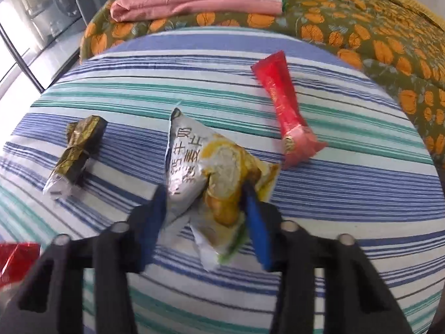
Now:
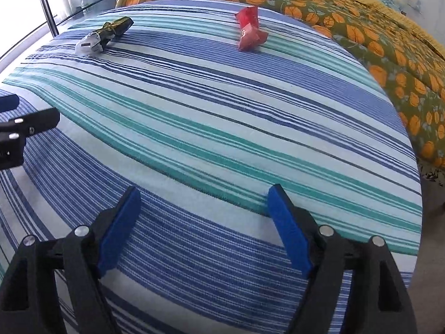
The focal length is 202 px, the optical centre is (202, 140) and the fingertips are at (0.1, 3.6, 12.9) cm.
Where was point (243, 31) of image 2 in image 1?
[288, 133]
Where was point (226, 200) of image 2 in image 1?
out of view
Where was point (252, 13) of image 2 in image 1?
[284, 75]
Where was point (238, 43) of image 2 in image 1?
[279, 148]
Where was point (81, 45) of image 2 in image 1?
[50, 193]
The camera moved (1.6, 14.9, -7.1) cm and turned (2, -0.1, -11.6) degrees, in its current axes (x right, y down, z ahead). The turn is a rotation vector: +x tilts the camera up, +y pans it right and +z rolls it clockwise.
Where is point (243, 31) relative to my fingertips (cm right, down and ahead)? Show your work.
In image 1: (288, 133)
Lens distortion: too large to triangulate
Estimated depth ≈ 21.7 cm
Right of the camera ≈ 5.0 cm
Down from the camera ≈ -13.3 cm
Offset = (right, down, depth) − fingertips = (5.0, -13.3, 21.7) − (0.1, 3.6, 12.9) = (4.9, -16.9, 8.8) cm
Between the fingers? no
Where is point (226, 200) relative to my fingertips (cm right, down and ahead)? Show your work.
In image 1: out of view, so can't triangulate
Estimated depth ≈ 11.8 cm
Right of the camera = (x − centre x) × depth ÷ focal length = (226 − 202) × 11.8 ÷ 202 = 1.4 cm
Down from the camera = (y − centre y) × depth ÷ focal length = (200 − 140) × 11.8 ÷ 202 = 3.5 cm
Offset = (right, down, depth) − fingertips = (1.4, 3.5, 11.8) − (0.1, 3.6, 12.9) = (1.3, -0.1, -1.1) cm
Between the fingers? yes
